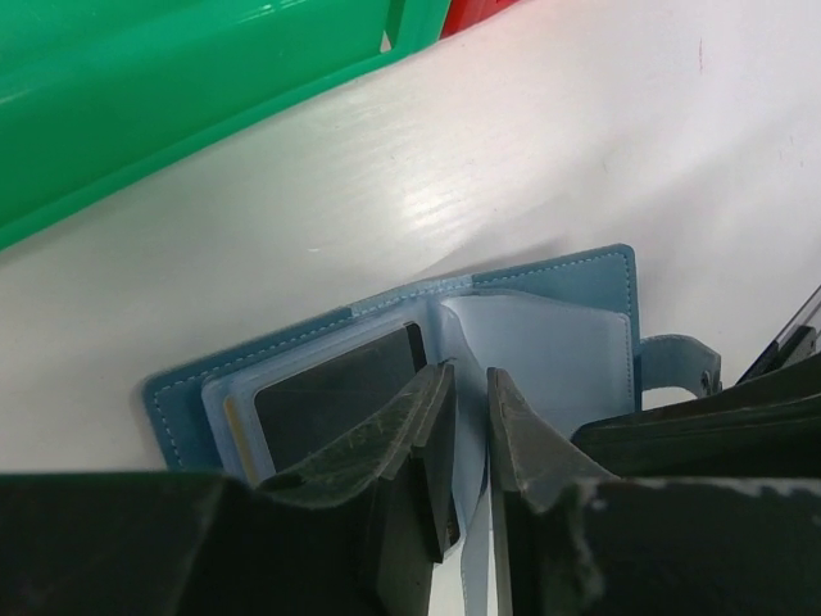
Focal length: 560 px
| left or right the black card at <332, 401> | left |
